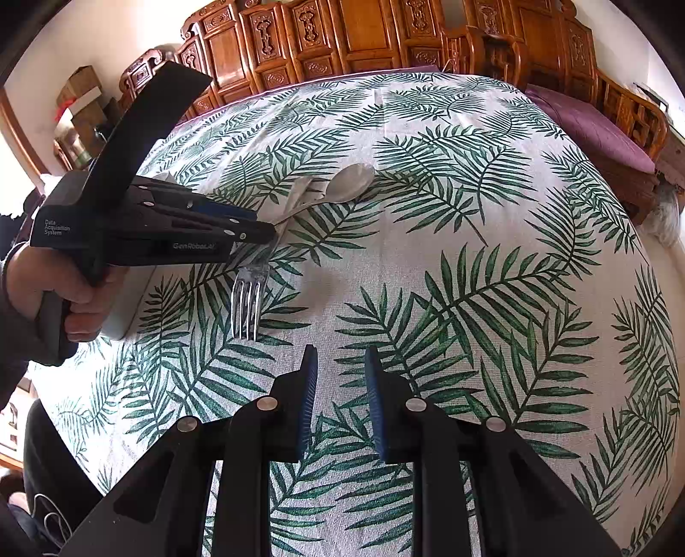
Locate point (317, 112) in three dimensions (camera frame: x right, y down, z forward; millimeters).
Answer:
(-40, -295, 368)

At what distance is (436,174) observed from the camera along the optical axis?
8.78 inches

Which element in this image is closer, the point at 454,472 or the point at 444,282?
the point at 454,472

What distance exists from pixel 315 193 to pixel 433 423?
220 millimetres

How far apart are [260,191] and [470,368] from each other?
25.6 cm

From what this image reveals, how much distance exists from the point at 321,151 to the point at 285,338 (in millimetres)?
225

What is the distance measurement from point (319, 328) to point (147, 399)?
160 millimetres

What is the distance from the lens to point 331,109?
35.9cm

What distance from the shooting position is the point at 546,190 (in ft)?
0.62

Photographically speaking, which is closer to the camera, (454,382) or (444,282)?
(454,382)

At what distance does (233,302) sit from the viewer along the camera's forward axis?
0.579ft

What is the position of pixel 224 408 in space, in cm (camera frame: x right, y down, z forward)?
(-7.6, 7.8, 14.8)

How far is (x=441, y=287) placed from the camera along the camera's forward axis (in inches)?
6.41

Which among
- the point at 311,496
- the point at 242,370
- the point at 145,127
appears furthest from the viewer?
the point at 242,370

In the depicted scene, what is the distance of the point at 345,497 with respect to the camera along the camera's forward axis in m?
0.11

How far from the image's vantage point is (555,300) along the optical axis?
0.14 metres

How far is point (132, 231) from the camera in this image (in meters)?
0.09
